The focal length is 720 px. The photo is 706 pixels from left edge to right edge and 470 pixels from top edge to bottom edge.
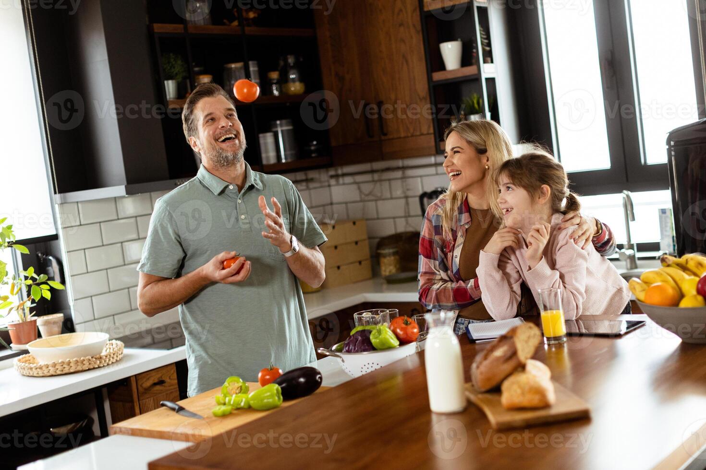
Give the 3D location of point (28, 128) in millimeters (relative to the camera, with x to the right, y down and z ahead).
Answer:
(-1500, -491, 3338)

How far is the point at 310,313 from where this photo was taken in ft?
12.1

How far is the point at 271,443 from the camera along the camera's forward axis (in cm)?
132

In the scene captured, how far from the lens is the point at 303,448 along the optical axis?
1272 mm

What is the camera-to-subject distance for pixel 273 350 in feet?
7.74

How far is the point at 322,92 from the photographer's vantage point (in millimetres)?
4352

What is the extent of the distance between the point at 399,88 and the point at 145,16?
1430mm

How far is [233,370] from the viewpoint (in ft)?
7.63

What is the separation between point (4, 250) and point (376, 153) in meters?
2.05

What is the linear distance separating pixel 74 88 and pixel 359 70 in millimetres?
1607

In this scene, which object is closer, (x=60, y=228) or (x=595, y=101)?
(x=60, y=228)

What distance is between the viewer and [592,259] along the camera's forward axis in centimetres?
217

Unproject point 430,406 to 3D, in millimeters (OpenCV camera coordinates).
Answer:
(148, 328, 1383)

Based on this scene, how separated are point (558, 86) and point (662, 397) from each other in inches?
120

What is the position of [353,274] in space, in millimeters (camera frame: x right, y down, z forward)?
(4, 238, 4395)

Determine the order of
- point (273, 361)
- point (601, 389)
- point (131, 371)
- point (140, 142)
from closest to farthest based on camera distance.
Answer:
point (601, 389), point (273, 361), point (131, 371), point (140, 142)

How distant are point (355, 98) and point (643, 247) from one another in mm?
1823

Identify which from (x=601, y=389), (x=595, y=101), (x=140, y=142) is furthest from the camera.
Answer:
(x=595, y=101)

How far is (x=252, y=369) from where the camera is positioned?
2.34m

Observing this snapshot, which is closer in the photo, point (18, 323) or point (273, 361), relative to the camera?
point (273, 361)

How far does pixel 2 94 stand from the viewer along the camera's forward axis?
3252 millimetres

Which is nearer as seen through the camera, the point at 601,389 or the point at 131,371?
the point at 601,389

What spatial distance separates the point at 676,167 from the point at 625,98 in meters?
1.27
